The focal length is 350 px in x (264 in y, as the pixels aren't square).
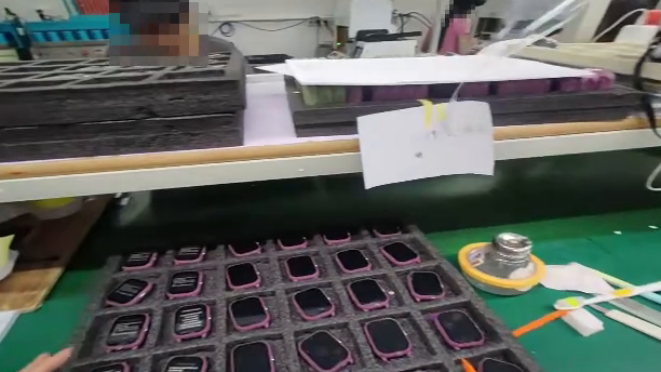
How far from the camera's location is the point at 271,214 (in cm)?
71.0

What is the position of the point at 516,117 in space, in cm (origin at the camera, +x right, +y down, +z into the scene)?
(20.0, -9.9, 39.2)

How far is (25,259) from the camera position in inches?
18.38

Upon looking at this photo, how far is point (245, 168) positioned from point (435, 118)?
19.9 cm

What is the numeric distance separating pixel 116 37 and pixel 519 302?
1101 mm

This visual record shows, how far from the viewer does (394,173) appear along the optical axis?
1.184 feet

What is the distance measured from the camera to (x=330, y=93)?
0.354m

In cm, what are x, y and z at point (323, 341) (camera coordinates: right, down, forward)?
(-0.8, 20.7, 33.9)

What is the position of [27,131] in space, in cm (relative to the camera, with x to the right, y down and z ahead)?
(-25.7, -6.1, 28.3)

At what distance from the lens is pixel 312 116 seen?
0.346 metres

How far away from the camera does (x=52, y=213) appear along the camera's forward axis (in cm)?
56.1

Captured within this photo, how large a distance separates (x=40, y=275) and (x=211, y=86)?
42.3cm

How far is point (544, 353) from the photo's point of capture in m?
0.365

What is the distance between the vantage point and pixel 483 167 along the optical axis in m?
0.362

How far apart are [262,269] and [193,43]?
81.0 centimetres

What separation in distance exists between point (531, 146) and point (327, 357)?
1.261 feet

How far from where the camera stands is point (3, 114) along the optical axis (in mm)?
272
